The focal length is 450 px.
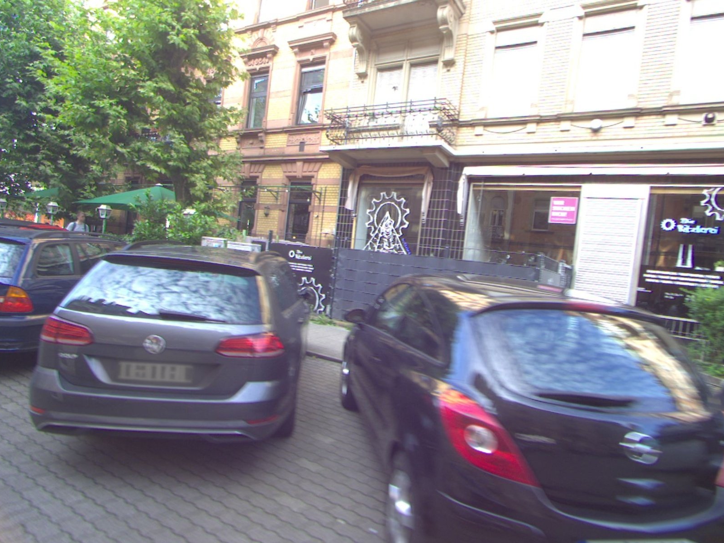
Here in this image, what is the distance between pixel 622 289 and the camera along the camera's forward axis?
31.6ft

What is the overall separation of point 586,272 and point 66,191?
1659 centimetres

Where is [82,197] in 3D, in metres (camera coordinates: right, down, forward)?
(-10.24, -2.59, 16.88)

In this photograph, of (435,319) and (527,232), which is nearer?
(435,319)

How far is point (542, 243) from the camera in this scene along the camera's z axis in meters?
15.7

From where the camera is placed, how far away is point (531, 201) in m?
15.6

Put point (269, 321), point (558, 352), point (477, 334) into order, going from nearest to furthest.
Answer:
1. point (477, 334)
2. point (558, 352)
3. point (269, 321)

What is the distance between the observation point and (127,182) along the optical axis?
66.5 ft

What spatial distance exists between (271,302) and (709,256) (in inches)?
652

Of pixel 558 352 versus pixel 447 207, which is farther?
pixel 447 207

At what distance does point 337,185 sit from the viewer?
14.0 metres

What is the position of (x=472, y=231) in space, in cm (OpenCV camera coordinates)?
(297, -102, 1188)

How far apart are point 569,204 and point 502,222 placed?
5391 millimetres

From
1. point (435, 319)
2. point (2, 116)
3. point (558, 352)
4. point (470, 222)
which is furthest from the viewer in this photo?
point (2, 116)

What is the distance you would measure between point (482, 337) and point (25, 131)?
18.1 metres

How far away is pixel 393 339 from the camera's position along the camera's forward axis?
3.02 metres

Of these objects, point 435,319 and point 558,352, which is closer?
point 435,319

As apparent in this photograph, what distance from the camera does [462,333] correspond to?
205cm

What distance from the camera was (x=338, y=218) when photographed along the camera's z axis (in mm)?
13704

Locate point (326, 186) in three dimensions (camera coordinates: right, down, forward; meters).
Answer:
(-1.12, -2.56, 14.13)

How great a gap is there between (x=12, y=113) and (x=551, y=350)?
60.4ft

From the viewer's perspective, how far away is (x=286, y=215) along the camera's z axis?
1516 centimetres

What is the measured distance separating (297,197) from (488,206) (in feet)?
21.9
